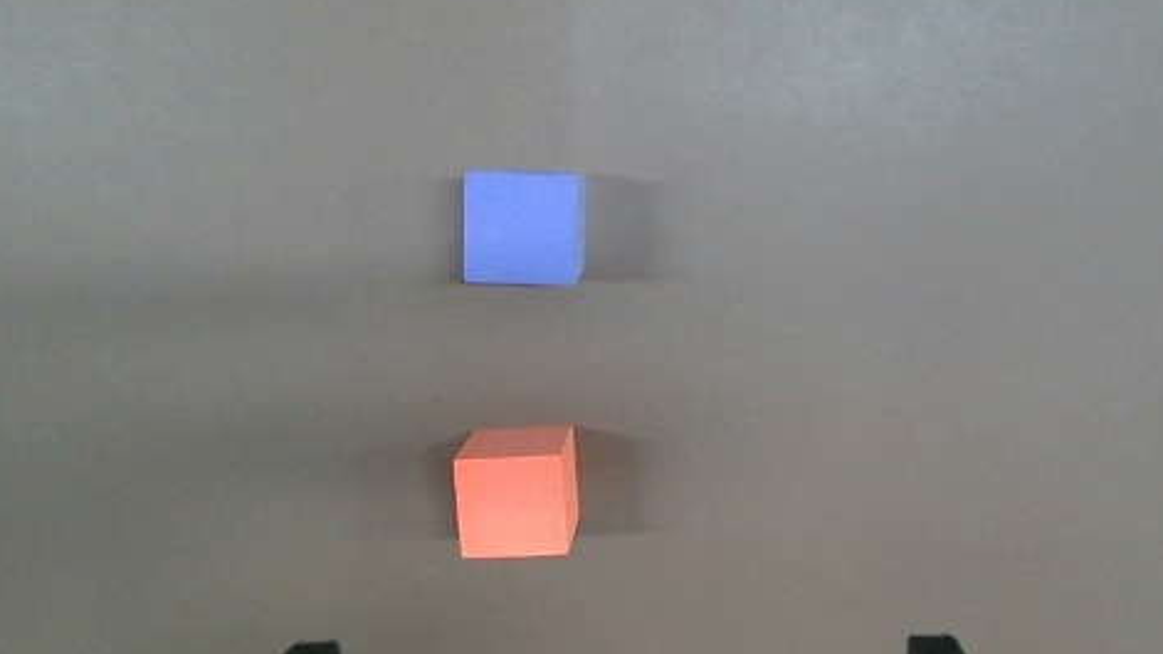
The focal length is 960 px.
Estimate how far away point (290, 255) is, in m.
0.577
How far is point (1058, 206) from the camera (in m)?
0.571
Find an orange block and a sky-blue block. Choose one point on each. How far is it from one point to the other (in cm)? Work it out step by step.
Orange block: at (517, 487), depth: about 53.9 cm
Sky-blue block: at (522, 215), depth: about 51.2 cm
Difference in the image plane: about 15.1 cm
Depth difference = 53.9 - 51.2 = 2.7 cm
Straight-line distance = sqrt(difference in the image plane^2 + depth difference^2) = sqrt(15.1^2 + 2.7^2) = 15.3 cm
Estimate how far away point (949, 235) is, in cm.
57.5
